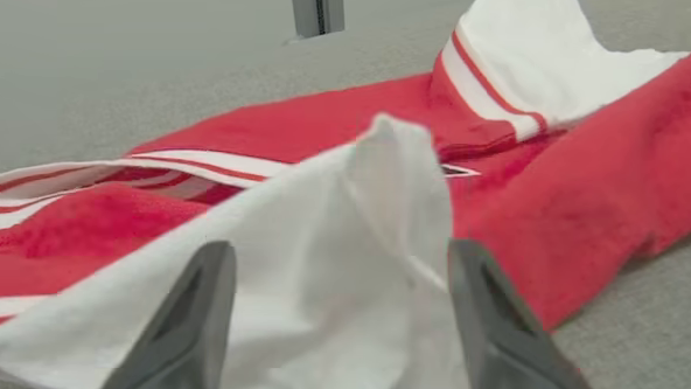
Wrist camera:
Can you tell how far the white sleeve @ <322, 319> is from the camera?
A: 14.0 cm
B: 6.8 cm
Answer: A
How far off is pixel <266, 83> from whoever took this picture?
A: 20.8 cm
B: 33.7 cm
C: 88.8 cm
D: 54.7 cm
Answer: B
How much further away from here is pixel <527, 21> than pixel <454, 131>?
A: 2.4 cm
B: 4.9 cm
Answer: B
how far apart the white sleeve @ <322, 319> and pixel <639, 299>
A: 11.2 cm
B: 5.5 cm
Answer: A
